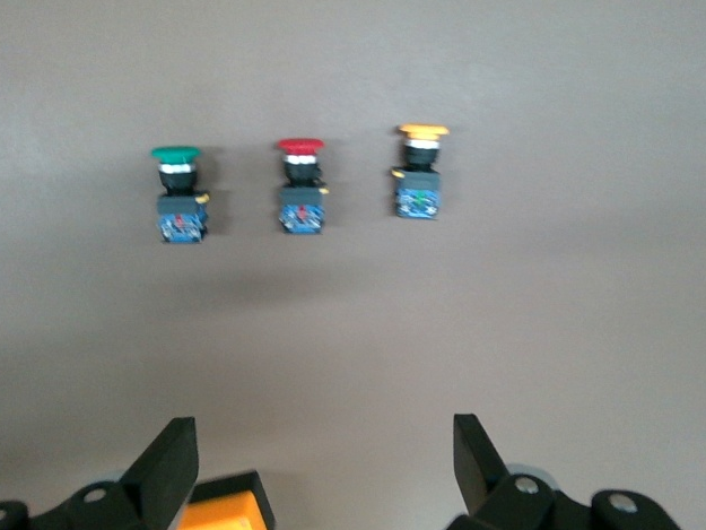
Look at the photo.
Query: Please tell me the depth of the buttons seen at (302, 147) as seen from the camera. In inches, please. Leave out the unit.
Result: 13.6
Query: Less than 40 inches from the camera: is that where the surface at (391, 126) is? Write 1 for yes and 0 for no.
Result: 1
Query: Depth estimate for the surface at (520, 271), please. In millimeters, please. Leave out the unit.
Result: 422
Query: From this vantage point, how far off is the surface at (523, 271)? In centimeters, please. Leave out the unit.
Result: 42.2
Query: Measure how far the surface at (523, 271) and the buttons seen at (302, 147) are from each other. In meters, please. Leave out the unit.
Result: 0.241
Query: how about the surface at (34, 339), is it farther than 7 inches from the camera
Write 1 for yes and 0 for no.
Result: 1
